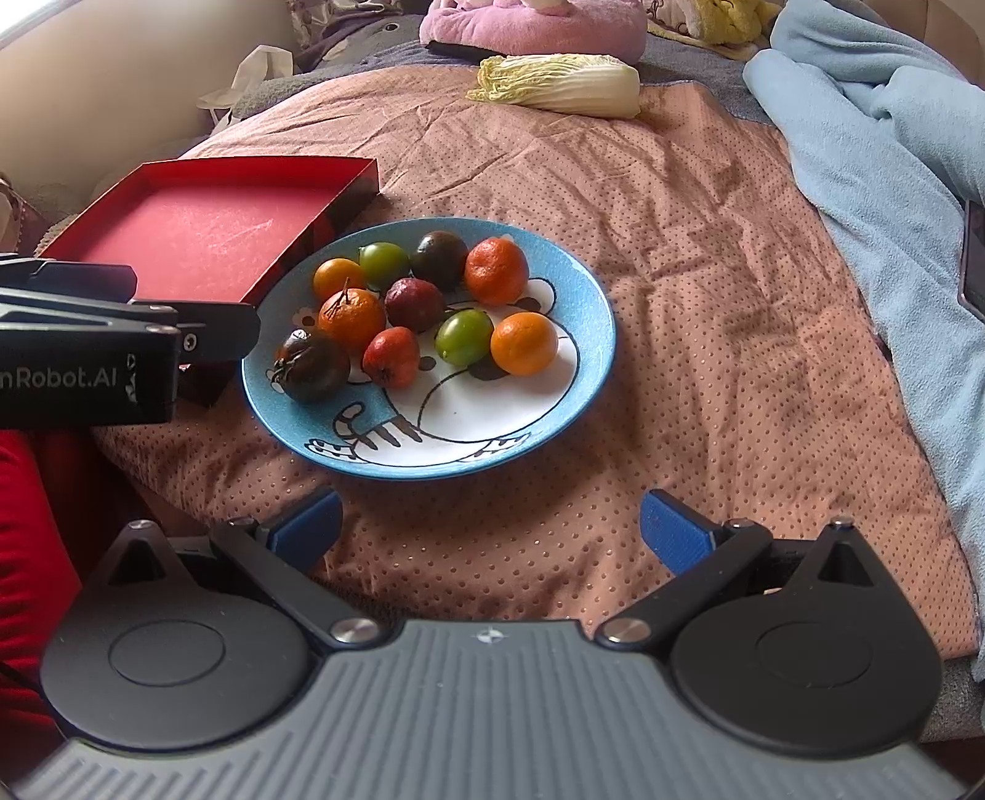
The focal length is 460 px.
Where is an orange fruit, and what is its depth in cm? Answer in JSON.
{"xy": [524, 340], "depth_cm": 22.9}
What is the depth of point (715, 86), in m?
0.573
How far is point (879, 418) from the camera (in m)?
0.212
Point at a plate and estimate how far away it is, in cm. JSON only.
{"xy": [456, 420], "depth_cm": 22.7}
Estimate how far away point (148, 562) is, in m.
0.065
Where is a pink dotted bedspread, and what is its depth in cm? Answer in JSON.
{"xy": [750, 396], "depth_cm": 22.6}
